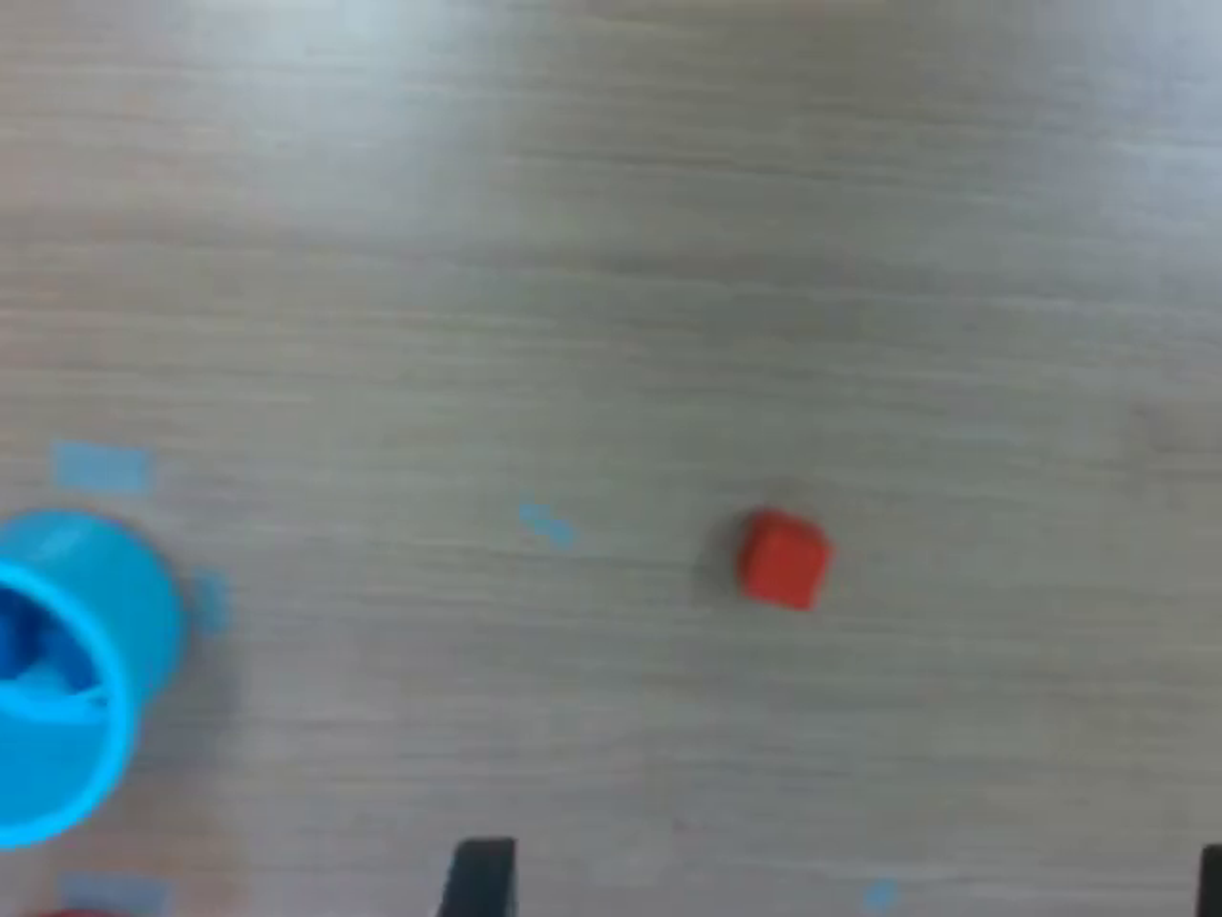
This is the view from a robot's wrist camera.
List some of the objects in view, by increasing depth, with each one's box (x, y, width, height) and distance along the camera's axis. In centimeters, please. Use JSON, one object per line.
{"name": "blue plastic cup", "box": [0, 510, 183, 338], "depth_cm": 37.4}
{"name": "red cube", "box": [739, 510, 93, 99], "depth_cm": 40.8}
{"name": "blue tape piece", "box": [52, 441, 101, 54], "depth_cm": 42.0}
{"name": "blue tape piece", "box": [519, 502, 56, 46], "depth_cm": 42.9}
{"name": "blue tape piece", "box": [189, 567, 40, 67], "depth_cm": 43.4}

